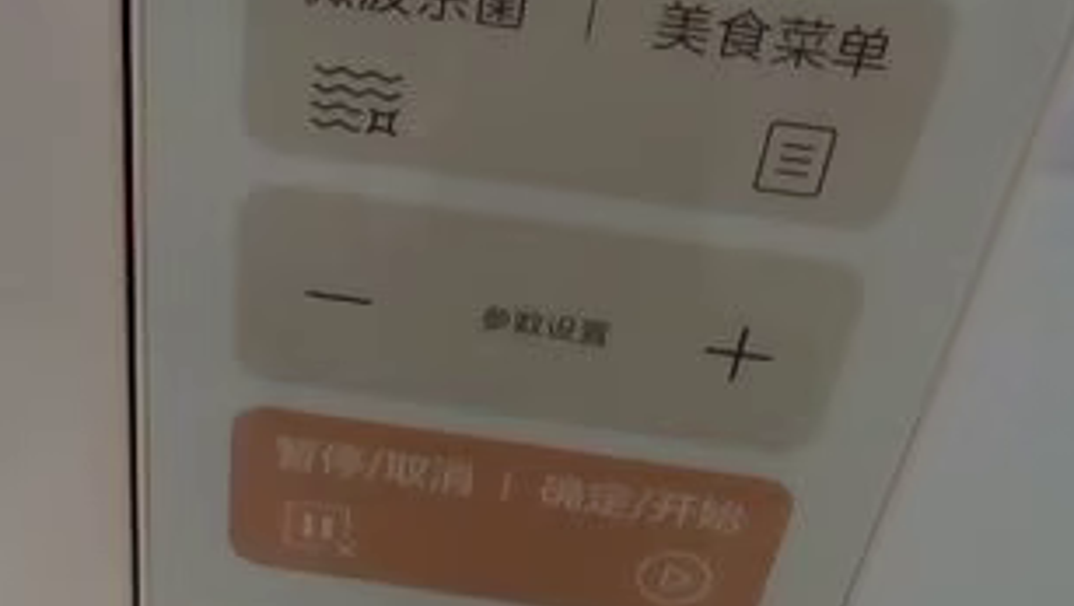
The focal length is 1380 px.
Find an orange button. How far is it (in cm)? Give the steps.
Position in the image: (348, 499)
Opposite edges: (231, 482), (775, 560)
Apparent size = √((775 − 231)² + (560 − 482)²) = 550 px
Actual size ≈ 5.9 cm
Distance from the camera = focal length × actual size ÷ apparent size = 1380 × 5.9 ÷ 550 = 14.8 cm
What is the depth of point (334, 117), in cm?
12.3
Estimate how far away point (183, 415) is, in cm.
14.5
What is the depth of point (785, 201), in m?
0.12
